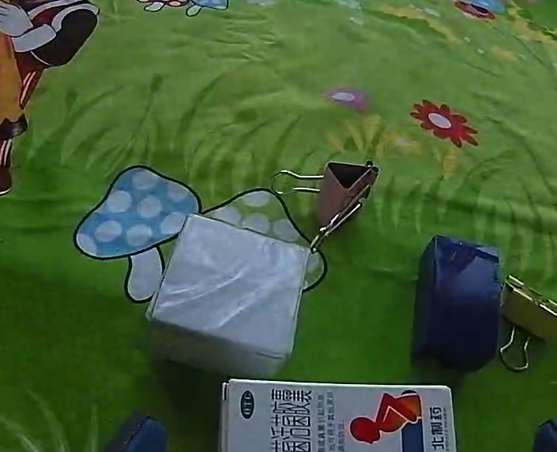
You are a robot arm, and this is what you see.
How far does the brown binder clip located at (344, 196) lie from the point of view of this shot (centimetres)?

18.8 cm

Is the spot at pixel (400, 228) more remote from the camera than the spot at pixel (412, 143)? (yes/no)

no

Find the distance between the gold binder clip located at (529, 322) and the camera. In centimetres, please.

19.1 cm

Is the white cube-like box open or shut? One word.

Shut

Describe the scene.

Several small items sit on a bright green cloth printed with cartoon mushrooms, flowers and grass. There is a plain white box, a dark blue block-like object, two binder clips and a carton with Chinese writing and a red figure on it. The dark blue tips of the gripper show at the bottom edge.

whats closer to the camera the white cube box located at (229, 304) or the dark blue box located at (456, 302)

the white cube box

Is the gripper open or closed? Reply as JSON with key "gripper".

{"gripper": "open"}

